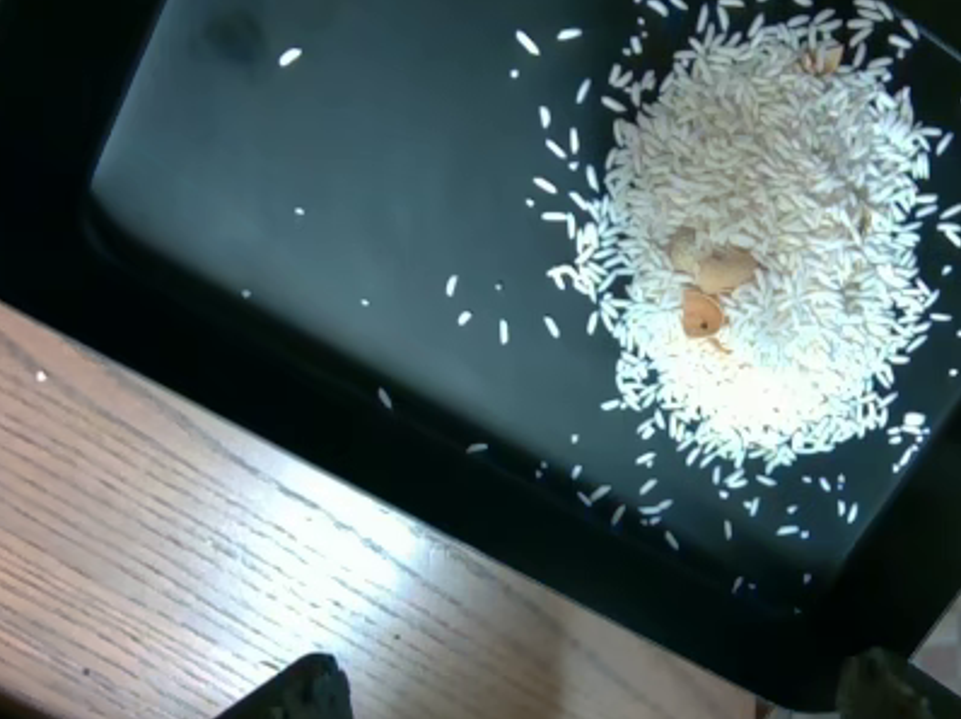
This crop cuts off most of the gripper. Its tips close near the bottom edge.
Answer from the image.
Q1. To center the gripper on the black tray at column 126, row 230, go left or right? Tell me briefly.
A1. Confirmed: left.

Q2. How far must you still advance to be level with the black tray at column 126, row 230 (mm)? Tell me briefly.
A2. Roughly 146 millimeters ahead of the tips.

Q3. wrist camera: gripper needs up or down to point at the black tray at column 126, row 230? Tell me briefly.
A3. Up, in the image.

